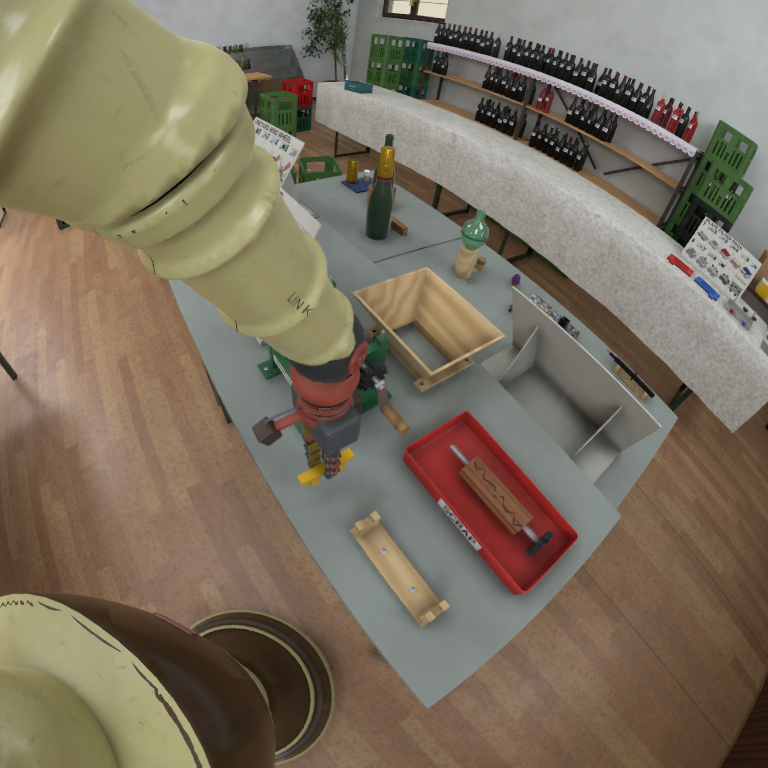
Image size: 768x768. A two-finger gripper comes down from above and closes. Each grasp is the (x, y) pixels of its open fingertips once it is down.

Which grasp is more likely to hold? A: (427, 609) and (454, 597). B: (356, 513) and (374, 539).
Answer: B

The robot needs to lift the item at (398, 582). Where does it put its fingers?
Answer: [[382, 590], [419, 561]]

